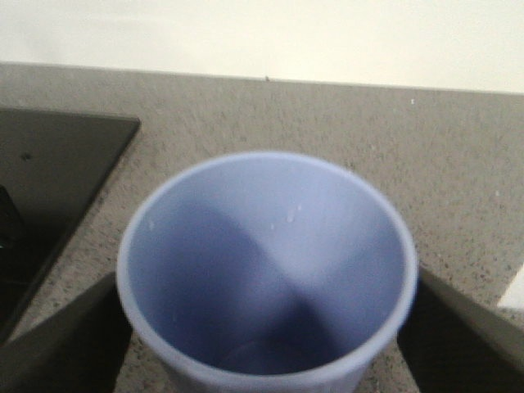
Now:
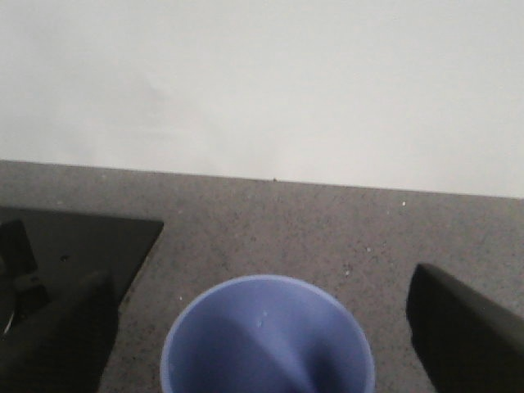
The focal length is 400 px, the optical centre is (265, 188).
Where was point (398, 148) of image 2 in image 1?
[409, 37]
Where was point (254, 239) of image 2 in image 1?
[244, 139]
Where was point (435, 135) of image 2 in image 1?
[453, 19]
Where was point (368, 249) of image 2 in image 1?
[372, 148]
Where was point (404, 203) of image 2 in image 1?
[412, 101]
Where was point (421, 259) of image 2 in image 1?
[432, 157]
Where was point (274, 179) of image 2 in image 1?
[266, 78]
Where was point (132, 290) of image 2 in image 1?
[105, 191]
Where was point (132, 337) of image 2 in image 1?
[106, 239]
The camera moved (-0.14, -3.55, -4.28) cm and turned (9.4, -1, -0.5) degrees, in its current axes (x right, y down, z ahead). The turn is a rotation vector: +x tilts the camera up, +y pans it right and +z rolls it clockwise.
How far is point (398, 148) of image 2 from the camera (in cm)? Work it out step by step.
Match in image 1: (409, 37)
Lens distortion: small
With the camera's turn undone = (409, 37) rotated by (-9.4, 1, 0.5) degrees = (411, 109)
Shift in y = 109 - 148 = -39 px
Pixels from centre = 109 - 188 = -79 px
Depth = (focal length · move down - pixels from centre · move ahead) / shift = (400 · (-3.55) - (-79) · (-4.28)) / (-39) = (-1420 - 338.12) / (-39) = -1758.12 / (-39) = 45.1 cm
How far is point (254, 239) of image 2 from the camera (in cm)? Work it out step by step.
Match in image 1: (244, 139)
Lens distortion: small
With the camera's turn undone = (244, 139) rotated by (-9.4, 1, 0.5) degrees = (251, 205)
Shift in y = 205 - 239 = -34 px
Pixels from centre = 205 - 188 = 17 px
Depth = (focal length · move down - pixels from centre · move ahead) / shift = (400 · (-3.55) - 17 · (-4.28)) / (-34) = (-1420 - (-72.76)) / (-34) = -1347.24 / (-34) = 39.6 cm
